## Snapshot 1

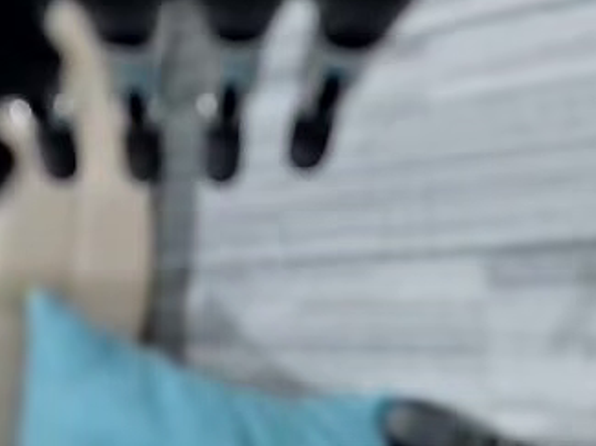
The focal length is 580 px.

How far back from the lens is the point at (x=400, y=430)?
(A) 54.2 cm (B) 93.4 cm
A
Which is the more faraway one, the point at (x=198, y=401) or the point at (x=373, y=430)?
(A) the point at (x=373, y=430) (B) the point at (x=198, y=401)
A
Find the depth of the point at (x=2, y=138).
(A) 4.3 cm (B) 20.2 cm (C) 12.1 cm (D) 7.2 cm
D
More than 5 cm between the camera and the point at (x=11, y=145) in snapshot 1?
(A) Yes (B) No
A
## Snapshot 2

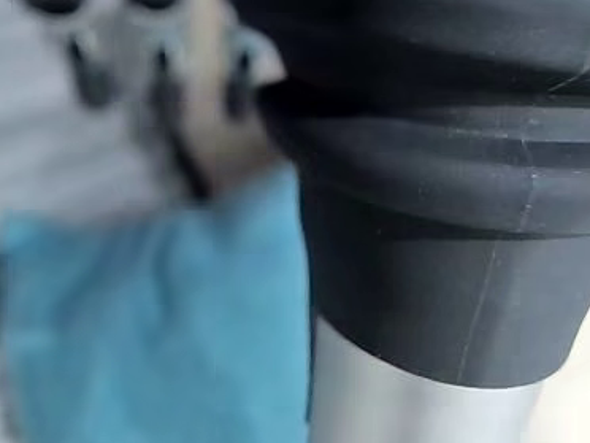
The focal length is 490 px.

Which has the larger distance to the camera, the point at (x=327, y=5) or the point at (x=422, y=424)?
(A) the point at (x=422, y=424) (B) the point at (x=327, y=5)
A
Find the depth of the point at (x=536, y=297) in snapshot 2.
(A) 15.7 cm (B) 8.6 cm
B
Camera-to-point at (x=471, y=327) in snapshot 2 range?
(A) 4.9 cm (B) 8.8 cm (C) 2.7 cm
B
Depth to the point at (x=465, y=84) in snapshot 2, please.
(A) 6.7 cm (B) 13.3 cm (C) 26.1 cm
A
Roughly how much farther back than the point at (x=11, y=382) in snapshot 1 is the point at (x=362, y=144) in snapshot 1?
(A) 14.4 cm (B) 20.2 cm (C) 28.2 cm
C
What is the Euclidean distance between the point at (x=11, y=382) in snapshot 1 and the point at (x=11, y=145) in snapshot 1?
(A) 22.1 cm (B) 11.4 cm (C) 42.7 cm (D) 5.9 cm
C
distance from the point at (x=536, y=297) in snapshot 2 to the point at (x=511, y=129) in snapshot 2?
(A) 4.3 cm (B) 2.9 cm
B
